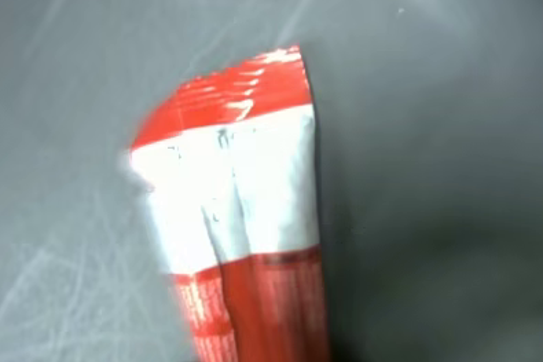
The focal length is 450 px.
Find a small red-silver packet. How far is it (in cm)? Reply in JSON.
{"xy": [224, 143], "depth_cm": 8.1}
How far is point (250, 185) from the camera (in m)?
0.08
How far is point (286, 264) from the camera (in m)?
0.09
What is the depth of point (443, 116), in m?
0.08
